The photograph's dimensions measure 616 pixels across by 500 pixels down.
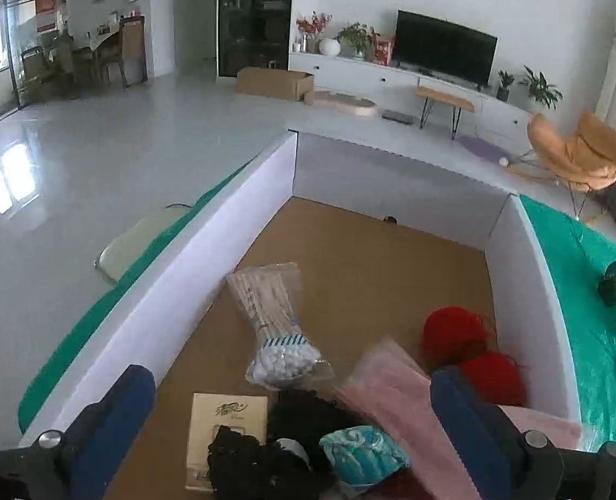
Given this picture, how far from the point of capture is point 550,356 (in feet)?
0.62

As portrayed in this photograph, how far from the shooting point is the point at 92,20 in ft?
9.36

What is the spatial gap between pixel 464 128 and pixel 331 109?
1.14 m

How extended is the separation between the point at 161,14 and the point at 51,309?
3.79 m

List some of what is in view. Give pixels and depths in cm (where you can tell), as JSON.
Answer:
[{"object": "beige booklet", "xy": [222, 420], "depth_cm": 20.3}, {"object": "cardboard box", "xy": [272, 82], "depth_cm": 262.6}, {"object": "pink packet", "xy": [398, 403]}, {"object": "white-walled box", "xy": [200, 246], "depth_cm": 26.6}, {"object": "orange chair", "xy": [577, 150]}, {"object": "teal pouch", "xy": [360, 452], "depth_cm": 14.8}]

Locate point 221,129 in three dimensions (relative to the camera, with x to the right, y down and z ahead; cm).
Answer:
(-59.8, -85.4, 217.6)

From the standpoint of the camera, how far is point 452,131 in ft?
8.28

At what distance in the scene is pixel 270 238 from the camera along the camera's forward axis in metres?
0.38

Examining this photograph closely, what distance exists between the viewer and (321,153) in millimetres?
418

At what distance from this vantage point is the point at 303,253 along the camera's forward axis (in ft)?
1.21

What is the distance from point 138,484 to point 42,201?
198.2cm

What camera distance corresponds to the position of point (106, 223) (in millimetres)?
1350

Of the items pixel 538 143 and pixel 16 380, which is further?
pixel 538 143

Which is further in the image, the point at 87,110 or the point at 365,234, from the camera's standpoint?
the point at 87,110

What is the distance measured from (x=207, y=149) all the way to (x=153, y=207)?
639 millimetres

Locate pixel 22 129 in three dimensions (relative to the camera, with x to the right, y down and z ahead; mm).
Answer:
(-2947, -1348, 2359)

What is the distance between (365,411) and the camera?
19.2 cm

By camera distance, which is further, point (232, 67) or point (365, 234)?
point (232, 67)
